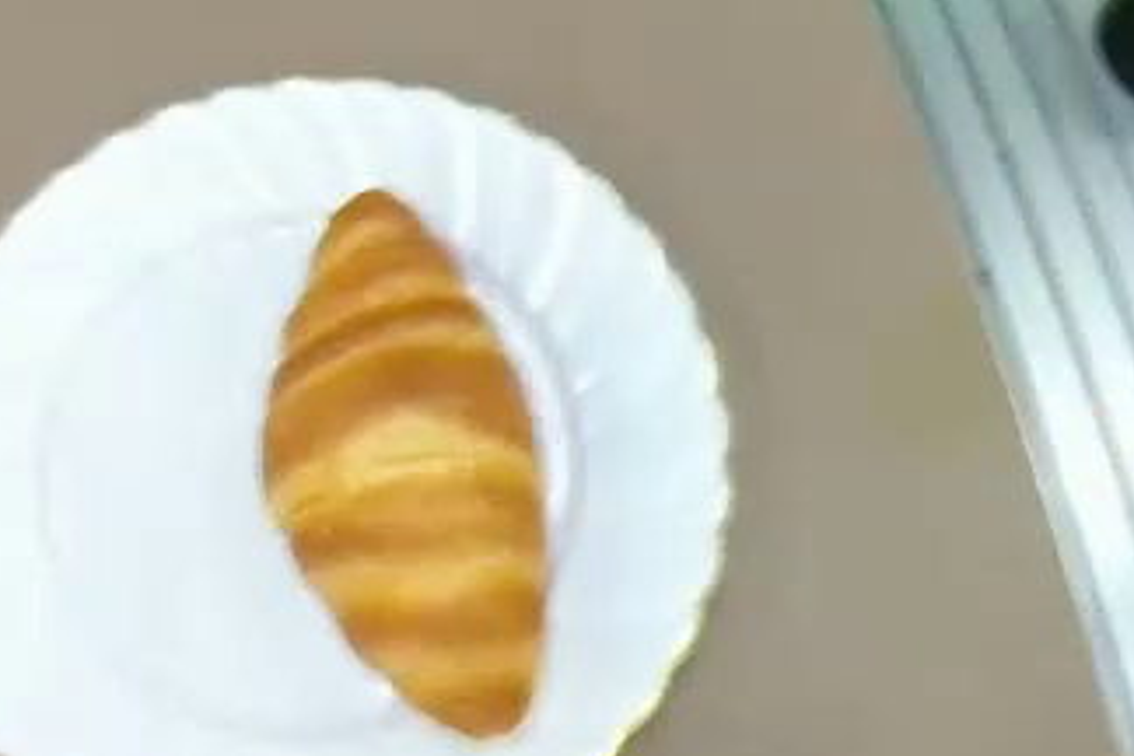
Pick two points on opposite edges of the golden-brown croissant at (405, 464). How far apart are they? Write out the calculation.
Real span: about 6.7 cm
Edge pixels: (263, 471), (539, 458)
Span in the image = sqrt((539 - 263)^2 + (471 - 458)^2) = 276 px
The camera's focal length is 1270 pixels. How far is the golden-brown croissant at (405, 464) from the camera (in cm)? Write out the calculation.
Distance from the camera = focal length * real span / span in the image = 1270 * 6.7 / 276 = 30.8 cm
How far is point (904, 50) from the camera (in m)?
0.546
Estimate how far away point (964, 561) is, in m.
0.345
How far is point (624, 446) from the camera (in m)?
0.331
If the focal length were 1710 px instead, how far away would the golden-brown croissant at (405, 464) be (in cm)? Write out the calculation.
Distance from the camera = focal length * real span / span in the image = 1710 * 6.7 / 276 = 41.5 cm
